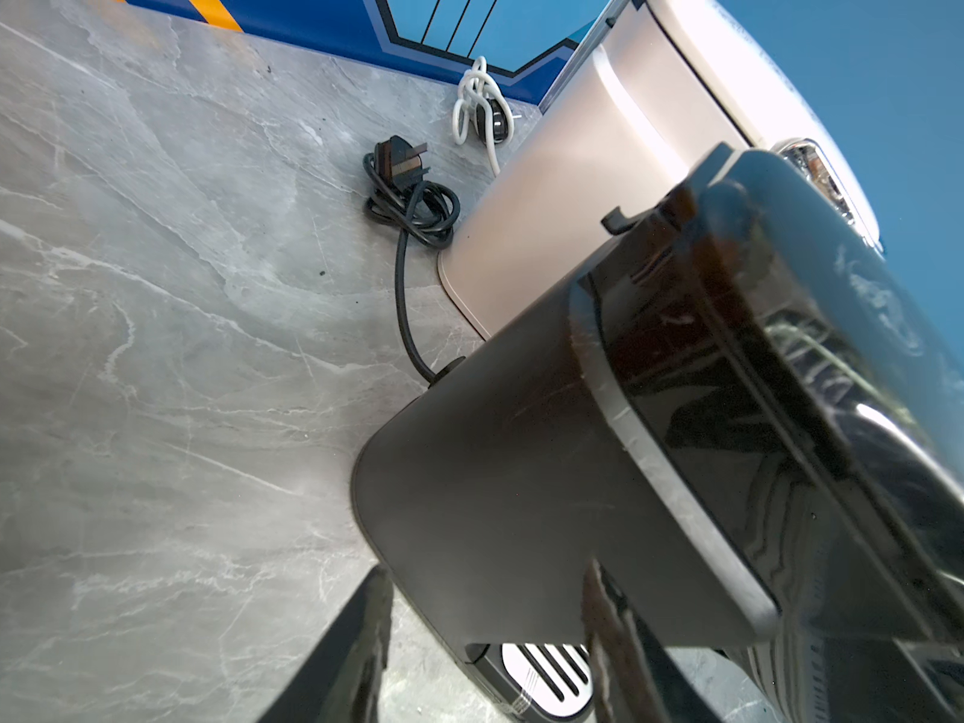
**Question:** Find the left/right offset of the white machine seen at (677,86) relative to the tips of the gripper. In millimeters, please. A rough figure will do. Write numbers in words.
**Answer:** ninety-six millimetres to the right

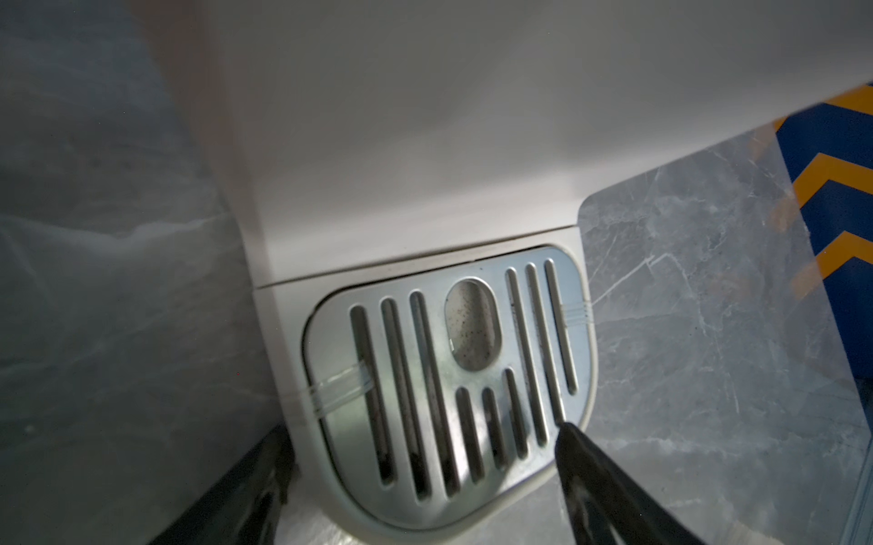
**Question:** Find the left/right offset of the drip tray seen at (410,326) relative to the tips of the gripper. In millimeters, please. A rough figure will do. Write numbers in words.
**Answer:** five millimetres to the left

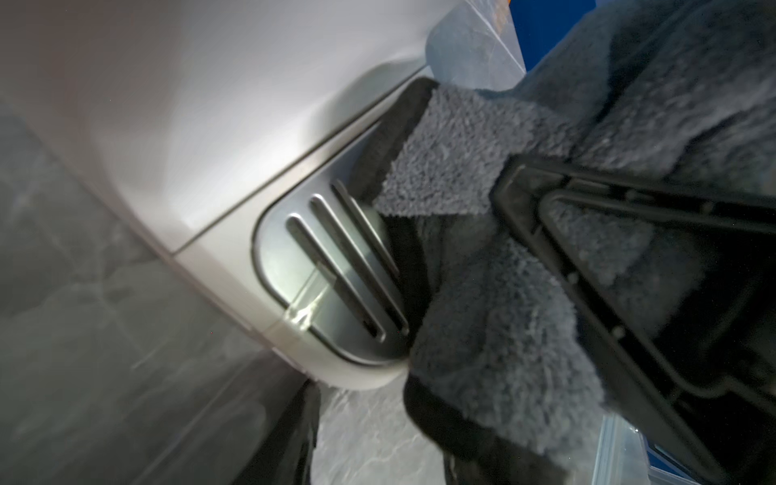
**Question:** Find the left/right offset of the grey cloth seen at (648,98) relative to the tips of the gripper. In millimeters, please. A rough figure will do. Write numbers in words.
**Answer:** sixty-five millimetres to the right

